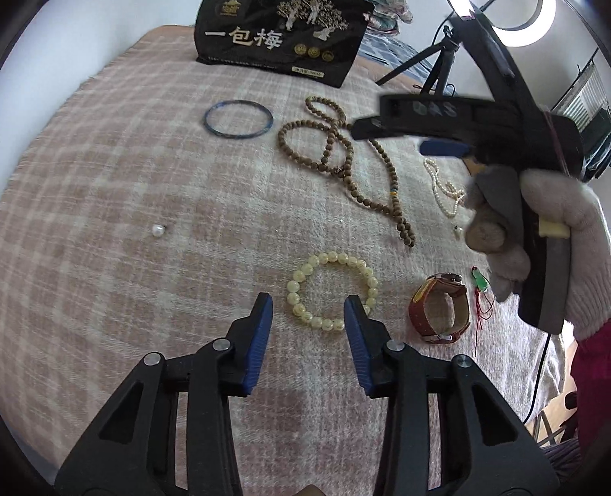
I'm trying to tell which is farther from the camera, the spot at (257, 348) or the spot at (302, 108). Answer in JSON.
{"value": "spot at (302, 108)"}

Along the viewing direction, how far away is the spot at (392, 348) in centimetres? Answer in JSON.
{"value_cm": 7}

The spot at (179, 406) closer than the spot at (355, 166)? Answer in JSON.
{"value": true}

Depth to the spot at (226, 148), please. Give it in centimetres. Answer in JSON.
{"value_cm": 18}

